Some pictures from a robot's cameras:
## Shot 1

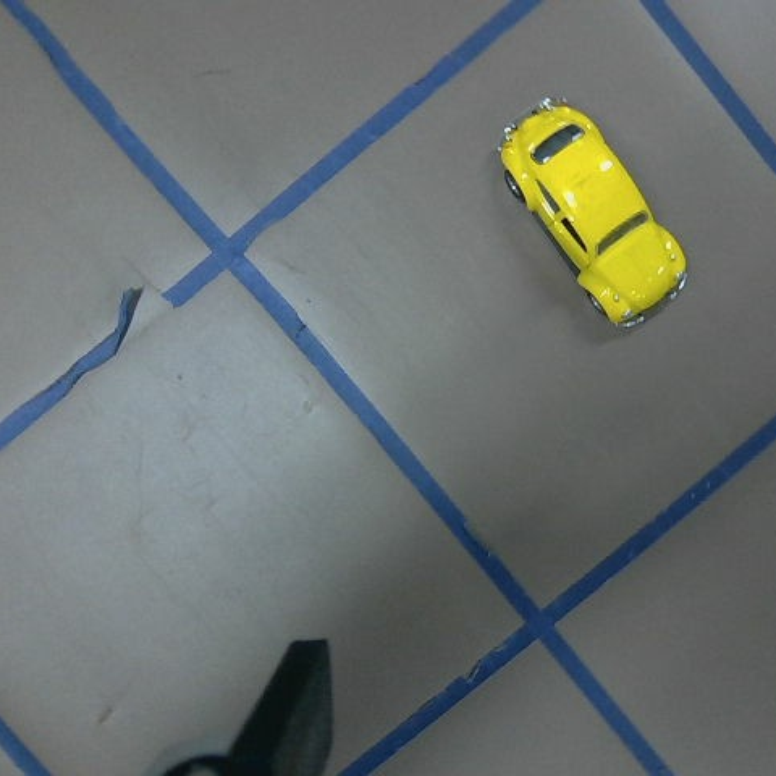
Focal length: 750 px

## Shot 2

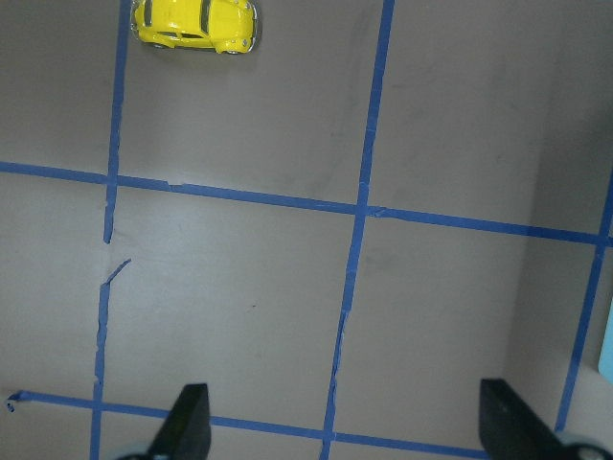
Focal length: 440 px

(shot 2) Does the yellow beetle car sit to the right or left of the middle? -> left
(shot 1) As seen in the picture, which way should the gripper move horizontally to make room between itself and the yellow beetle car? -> left
